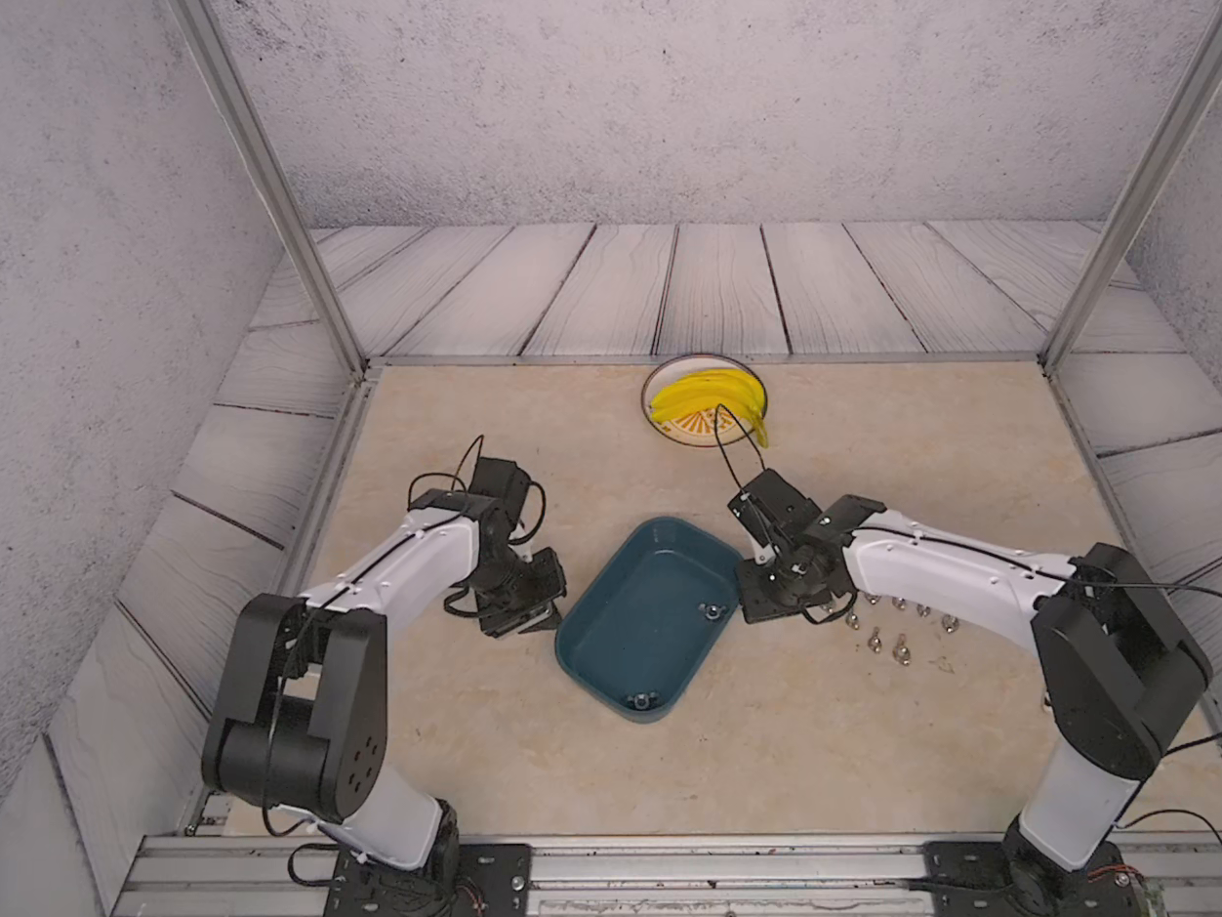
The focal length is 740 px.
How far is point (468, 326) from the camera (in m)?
1.22
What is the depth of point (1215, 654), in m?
0.91
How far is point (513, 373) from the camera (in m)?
1.24
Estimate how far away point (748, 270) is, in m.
1.14
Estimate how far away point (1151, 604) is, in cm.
49.5
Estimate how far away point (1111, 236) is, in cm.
106.9
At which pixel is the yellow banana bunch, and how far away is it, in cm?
(737, 391), 111.9 cm
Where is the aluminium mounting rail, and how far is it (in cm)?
(586, 887), 76.1 cm
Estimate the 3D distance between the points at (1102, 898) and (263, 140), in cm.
129.2
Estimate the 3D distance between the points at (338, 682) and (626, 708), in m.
0.46
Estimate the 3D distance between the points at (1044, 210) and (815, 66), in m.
0.41
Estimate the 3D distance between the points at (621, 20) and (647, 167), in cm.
19.2
